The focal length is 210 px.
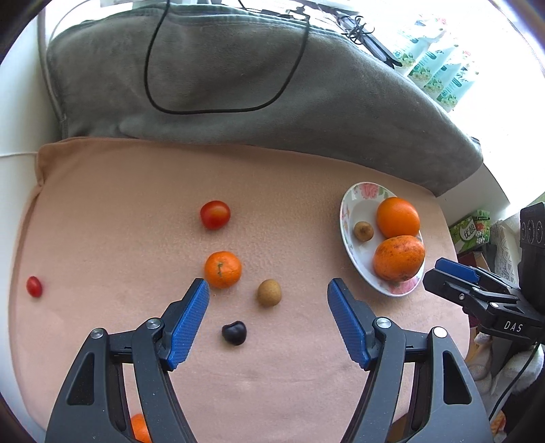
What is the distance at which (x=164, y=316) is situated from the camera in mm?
76

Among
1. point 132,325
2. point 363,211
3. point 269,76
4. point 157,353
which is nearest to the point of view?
point 157,353

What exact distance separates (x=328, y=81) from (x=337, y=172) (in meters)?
0.156

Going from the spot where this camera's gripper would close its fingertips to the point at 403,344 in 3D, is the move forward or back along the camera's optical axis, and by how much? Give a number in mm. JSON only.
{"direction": "back", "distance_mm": 75}

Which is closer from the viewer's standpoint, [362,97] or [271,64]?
[271,64]

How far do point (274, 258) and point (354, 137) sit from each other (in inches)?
7.99

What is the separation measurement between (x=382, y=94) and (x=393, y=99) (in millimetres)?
21

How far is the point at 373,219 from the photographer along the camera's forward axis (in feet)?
0.963

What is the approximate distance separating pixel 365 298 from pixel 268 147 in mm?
242

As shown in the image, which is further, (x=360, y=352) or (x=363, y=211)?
(x=363, y=211)

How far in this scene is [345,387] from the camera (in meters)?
0.180

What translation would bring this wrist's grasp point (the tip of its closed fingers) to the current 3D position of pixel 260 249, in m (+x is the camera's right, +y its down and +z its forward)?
(-0.009, -0.009, 0.104)

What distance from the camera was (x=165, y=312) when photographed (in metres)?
0.079

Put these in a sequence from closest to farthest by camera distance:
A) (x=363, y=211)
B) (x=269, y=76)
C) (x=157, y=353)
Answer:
(x=157, y=353)
(x=269, y=76)
(x=363, y=211)

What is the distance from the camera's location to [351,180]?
0.323 meters

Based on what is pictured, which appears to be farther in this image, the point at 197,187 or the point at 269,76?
the point at 197,187

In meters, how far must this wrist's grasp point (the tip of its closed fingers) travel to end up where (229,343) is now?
0.102

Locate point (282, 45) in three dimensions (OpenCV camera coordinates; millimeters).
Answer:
(14, -185, 156)

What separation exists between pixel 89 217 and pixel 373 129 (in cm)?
39.2

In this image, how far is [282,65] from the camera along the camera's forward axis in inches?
7.03

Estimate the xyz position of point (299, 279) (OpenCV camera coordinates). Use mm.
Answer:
(35, 60, 231)

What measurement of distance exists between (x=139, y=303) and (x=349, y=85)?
1.069 ft

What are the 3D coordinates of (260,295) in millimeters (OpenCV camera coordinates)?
(-9, 67, 198)

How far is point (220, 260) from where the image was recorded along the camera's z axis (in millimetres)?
188

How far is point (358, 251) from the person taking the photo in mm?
258

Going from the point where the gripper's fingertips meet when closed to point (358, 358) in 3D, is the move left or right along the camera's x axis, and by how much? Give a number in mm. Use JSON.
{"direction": "right", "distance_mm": 34}

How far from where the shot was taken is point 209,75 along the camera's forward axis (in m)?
0.174
